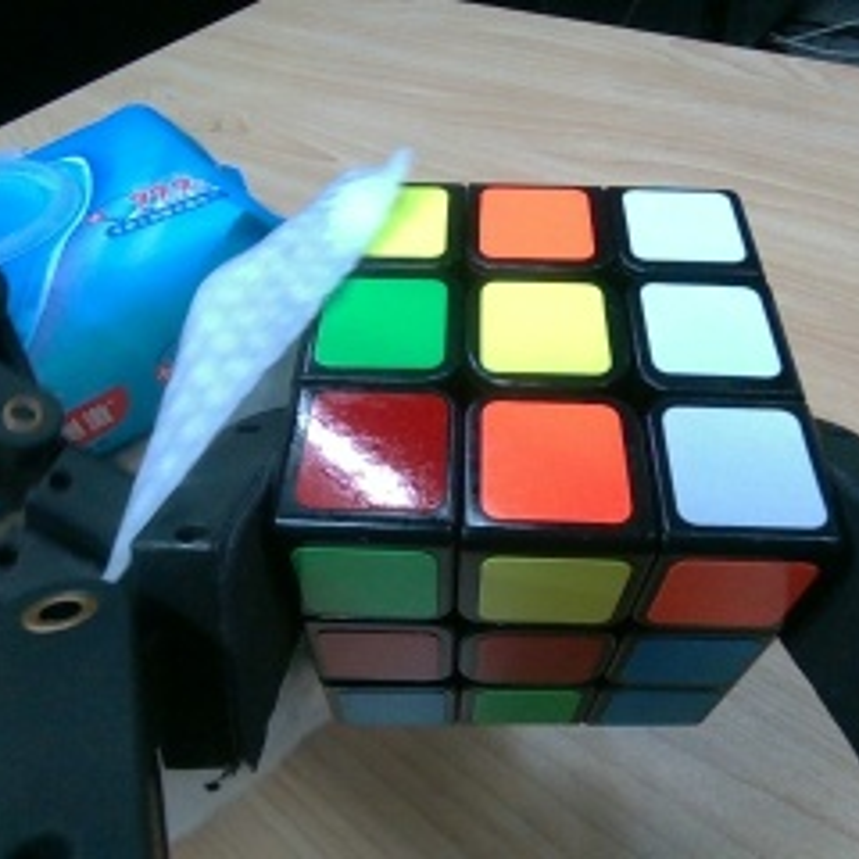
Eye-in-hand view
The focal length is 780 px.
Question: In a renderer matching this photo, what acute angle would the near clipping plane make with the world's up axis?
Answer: 46°.

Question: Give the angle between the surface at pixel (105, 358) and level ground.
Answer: 76°.

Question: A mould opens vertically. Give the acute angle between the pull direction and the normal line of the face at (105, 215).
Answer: 2°.

